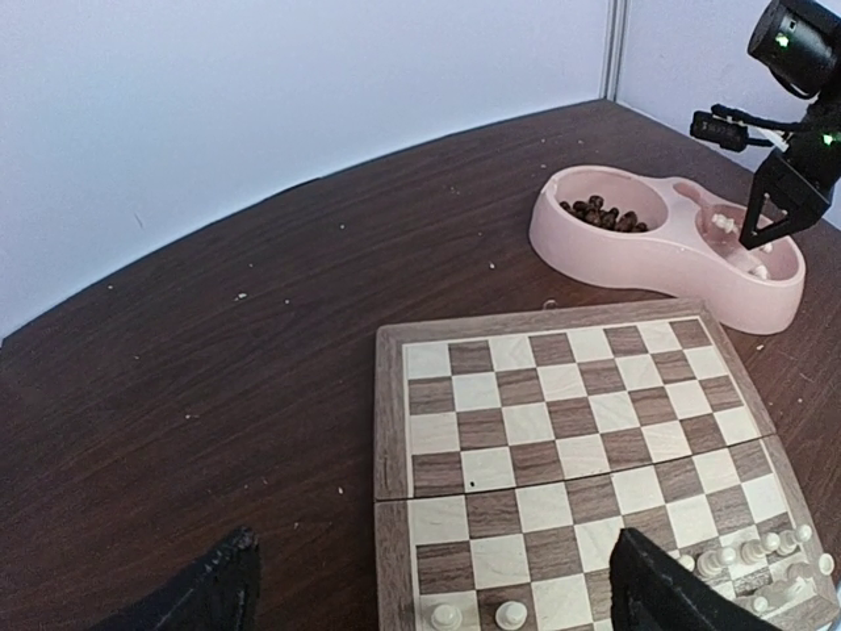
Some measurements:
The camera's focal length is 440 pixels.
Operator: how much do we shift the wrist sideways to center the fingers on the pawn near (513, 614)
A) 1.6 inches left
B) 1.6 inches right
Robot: B
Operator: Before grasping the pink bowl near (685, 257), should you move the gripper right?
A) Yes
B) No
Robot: A
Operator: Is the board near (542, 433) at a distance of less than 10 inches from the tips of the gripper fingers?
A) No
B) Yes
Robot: B
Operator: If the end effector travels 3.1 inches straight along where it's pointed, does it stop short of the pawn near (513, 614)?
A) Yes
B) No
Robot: B
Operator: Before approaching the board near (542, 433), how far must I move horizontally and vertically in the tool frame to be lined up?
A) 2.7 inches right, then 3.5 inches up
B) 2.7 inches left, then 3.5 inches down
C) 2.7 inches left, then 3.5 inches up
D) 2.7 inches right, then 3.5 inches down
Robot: D
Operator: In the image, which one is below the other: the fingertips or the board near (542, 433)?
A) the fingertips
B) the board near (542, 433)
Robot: A
